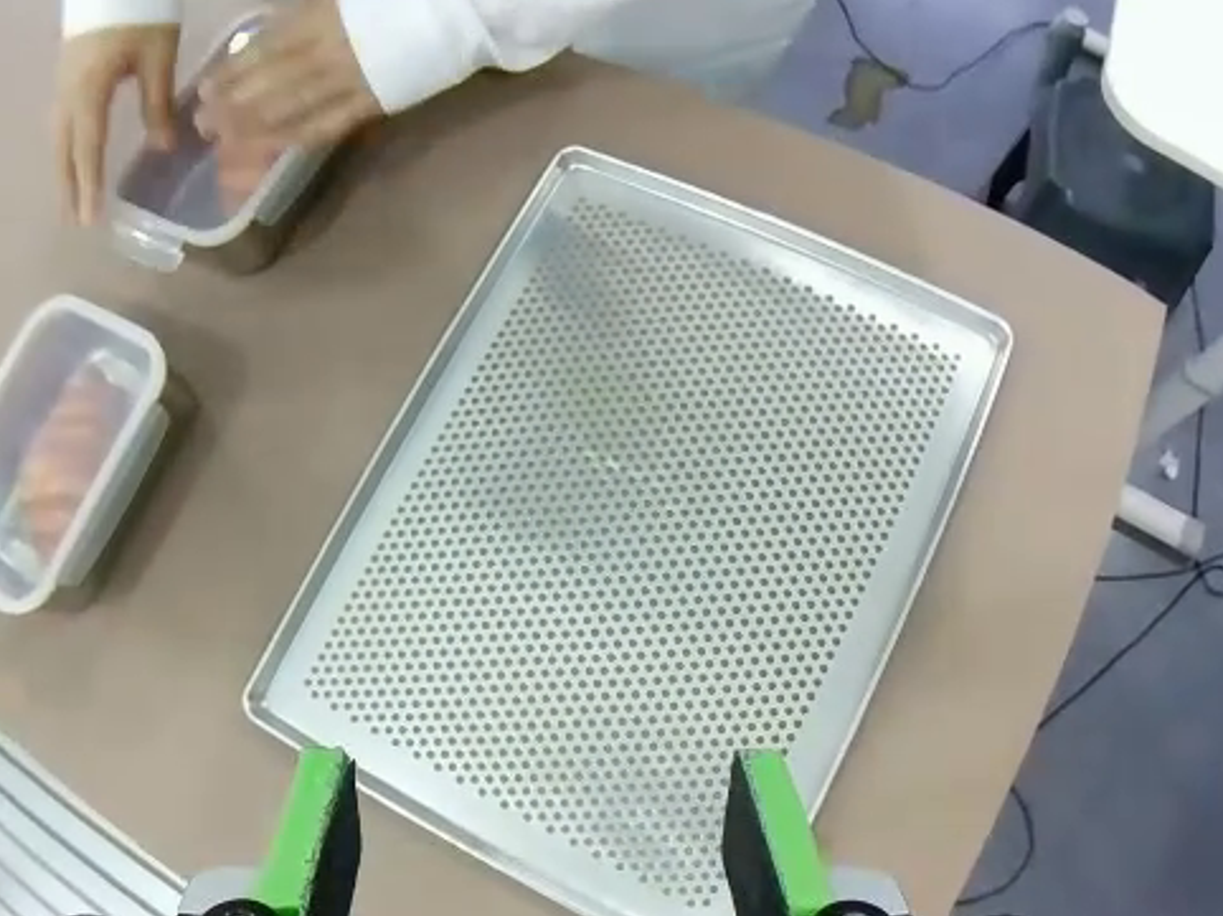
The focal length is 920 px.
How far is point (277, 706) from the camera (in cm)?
51.0
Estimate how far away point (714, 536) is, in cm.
49.7
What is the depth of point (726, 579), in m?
0.49
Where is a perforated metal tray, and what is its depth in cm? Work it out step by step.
Location: (630, 546)
Endpoints: (405, 406), (882, 667)
Apparent size = √((882 - 405)² + (667 - 406)²) = 544 px
Physical size ≈ 31.0 cm
Distance from the camera = focal length · physical size / apparent size = 920 · 31.0 / 544 = 52.4 cm
